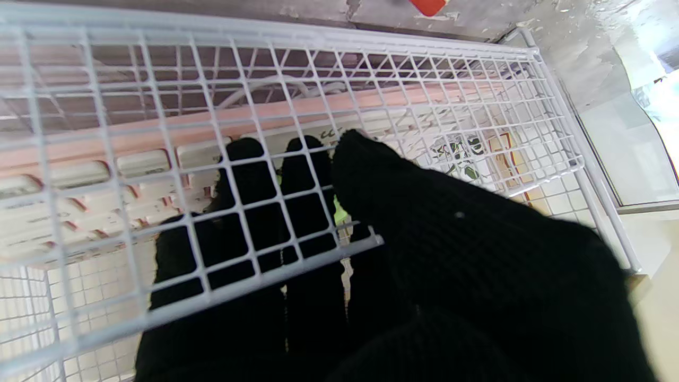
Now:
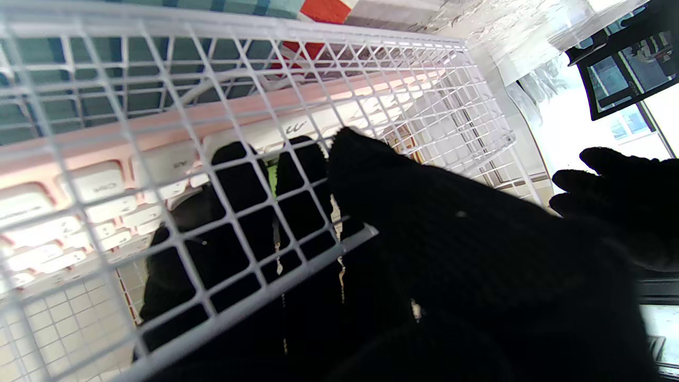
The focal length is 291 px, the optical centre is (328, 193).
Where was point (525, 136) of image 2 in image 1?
[657, 152]
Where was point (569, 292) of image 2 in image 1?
on the gripper
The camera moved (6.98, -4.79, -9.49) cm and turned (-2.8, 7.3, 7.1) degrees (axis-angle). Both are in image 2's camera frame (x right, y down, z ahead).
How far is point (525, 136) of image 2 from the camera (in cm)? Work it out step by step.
In image 1: (657, 152)
Lens distortion: too large to triangulate
Estimated depth ≈ 77.2 cm
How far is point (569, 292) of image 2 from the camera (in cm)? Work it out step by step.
In image 1: it moves with the camera, so can't triangulate
Estimated depth ≈ 4.6 cm
